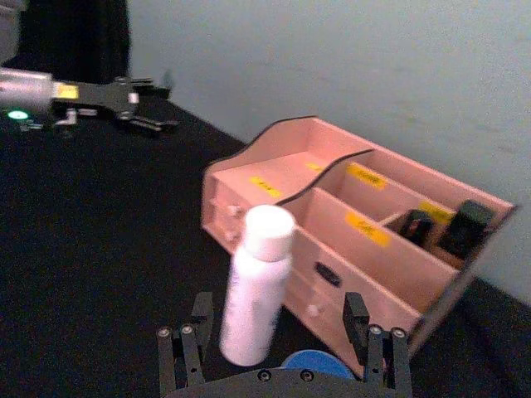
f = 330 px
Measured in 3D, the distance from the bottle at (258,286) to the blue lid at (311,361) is 7.1 cm.
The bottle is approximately 4.2 cm in width.
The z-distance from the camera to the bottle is 22.7 cm.
